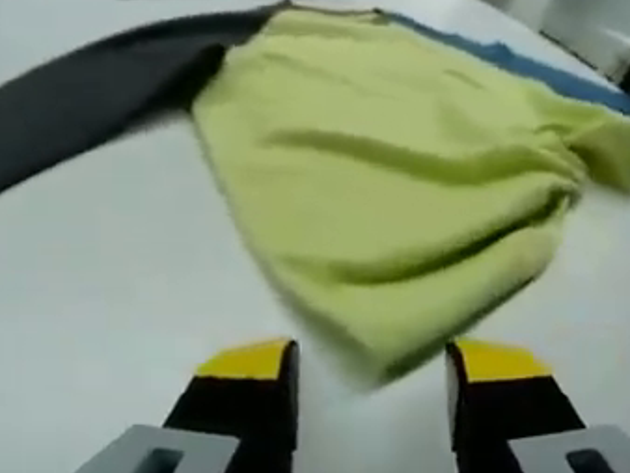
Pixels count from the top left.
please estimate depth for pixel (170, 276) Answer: 145 millimeters from the camera.
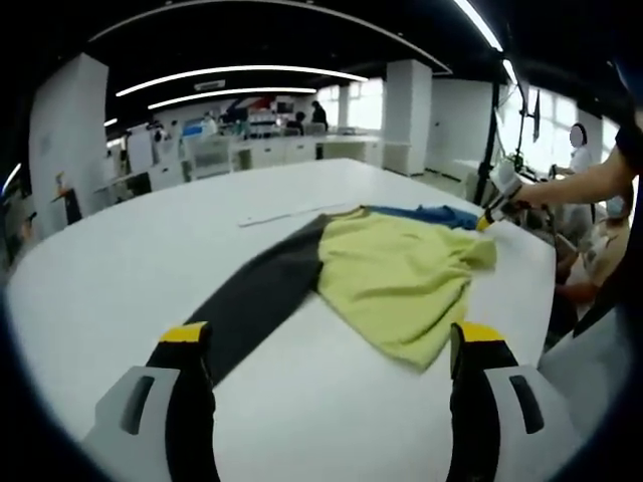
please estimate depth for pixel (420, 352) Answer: 201 millimeters from the camera.
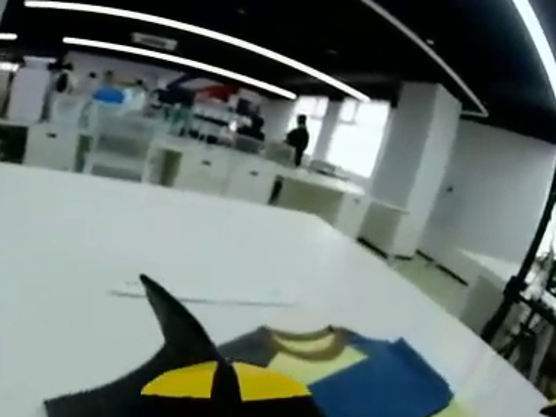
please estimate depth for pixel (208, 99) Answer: 5543 millimeters from the camera.
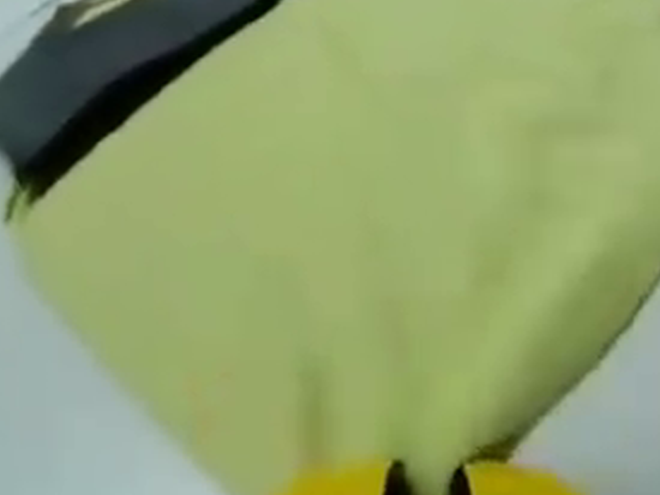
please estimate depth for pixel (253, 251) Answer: 170 millimeters from the camera.
